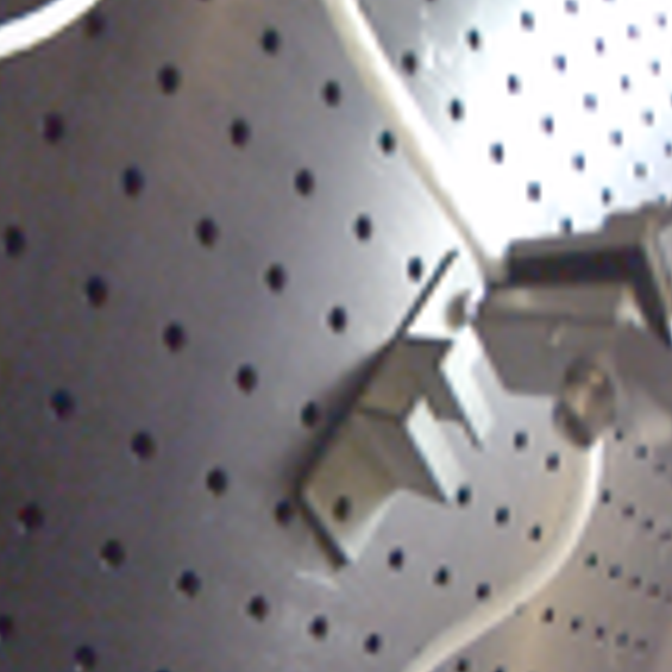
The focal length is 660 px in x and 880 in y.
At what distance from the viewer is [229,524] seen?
195 millimetres

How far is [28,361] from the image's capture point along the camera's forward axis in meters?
0.161

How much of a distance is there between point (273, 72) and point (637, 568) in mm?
279

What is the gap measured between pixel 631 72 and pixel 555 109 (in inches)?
2.86

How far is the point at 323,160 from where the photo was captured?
20.8cm

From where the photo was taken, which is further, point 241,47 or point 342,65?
point 342,65

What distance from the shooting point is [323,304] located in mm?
211

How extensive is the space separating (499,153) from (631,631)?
0.220m

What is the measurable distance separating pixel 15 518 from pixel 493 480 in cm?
17.8

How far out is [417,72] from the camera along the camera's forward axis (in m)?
0.229

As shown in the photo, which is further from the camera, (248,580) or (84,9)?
(248,580)

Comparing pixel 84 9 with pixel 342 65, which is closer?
pixel 84 9

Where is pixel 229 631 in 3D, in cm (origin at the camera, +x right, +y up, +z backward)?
(-3.3, -6.9, -19.6)

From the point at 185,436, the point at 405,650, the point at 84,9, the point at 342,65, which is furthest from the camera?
the point at 405,650

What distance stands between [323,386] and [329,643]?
0.068 metres

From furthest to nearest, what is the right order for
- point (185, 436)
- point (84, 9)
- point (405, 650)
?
point (405, 650) → point (185, 436) → point (84, 9)

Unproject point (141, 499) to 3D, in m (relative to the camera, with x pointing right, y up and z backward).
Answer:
(-0.055, -0.035, -0.180)

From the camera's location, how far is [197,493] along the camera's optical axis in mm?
189

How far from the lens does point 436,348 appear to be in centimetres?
20.8

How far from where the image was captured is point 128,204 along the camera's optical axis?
6.85 inches

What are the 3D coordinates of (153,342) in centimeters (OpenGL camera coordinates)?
(-5.1, -0.1, -18.0)

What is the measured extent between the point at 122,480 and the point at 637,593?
0.941ft

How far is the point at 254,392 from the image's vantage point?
7.82 inches
